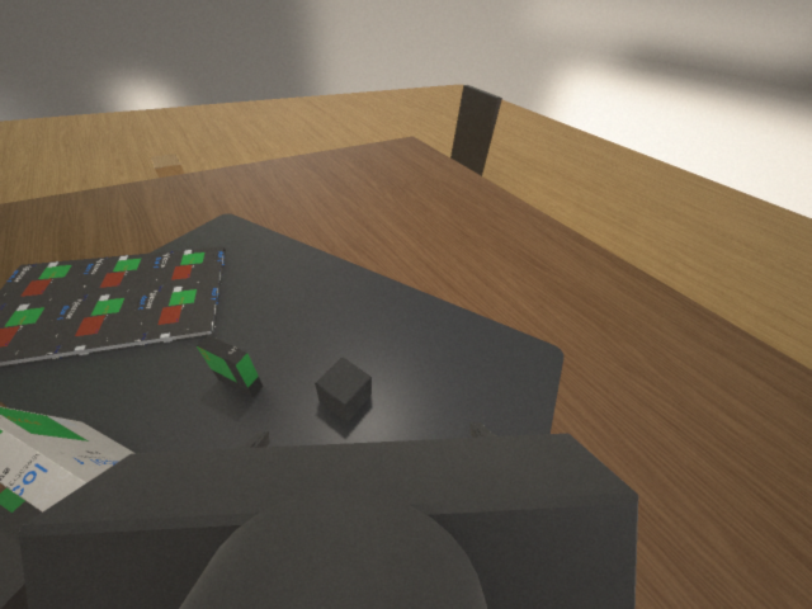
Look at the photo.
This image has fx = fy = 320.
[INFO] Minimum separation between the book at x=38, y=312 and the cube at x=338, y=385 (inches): 6.4
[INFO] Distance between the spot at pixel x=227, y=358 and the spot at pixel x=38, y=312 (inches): 11.3
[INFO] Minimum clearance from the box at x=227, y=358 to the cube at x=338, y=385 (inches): 2.5
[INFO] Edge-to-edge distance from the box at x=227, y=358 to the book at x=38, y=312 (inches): 2.3
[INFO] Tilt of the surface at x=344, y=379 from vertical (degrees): 90
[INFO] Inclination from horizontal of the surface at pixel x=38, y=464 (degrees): 15
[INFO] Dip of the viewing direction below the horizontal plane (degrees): 46
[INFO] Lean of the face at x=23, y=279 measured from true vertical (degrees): 90
